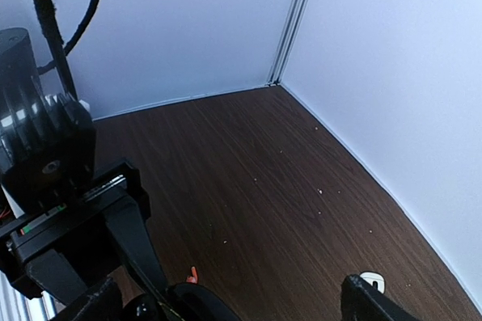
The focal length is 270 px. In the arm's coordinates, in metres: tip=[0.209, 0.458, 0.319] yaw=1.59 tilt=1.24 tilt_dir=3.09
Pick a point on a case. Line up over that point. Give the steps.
Case: pixel (200, 313)
Where the gripper would land: (224, 306)
Gap right in the image ~ -0.010 m
Gap up in the image ~ -0.004 m
Image right, in the arm's axes = (cos(yaw), sin(yaw)) = (cos(1.59), sin(1.59)) = (-0.019, 1.000)
Image up, in the arm's axes = (-sin(yaw), cos(yaw)) = (-1.000, -0.019)
Move = gap right * image right + gap up * image up = -0.010 * (-0.019, 1.000) + (-0.004) * (-1.000, -0.019) = (0.004, -0.010) m
Target = tip + move = (0.209, 0.458) + (0.004, -0.010) = (0.213, 0.448) m
Distance to move = sqrt(0.004**2 + (-0.010)**2) = 0.011 m
Lined up to begin with (within 0.02 m)? 0.011 < 0.02, so yes
